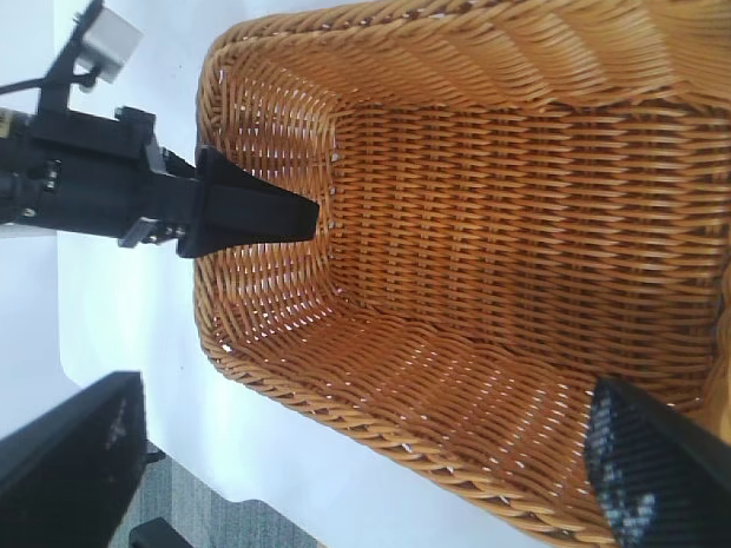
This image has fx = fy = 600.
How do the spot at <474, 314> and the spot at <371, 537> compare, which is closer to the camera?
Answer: The spot at <474, 314>.
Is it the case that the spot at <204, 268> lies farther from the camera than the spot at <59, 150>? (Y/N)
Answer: Y.
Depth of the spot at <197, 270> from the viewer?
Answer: ~34.5 cm.
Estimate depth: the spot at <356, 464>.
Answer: ~38.4 cm.
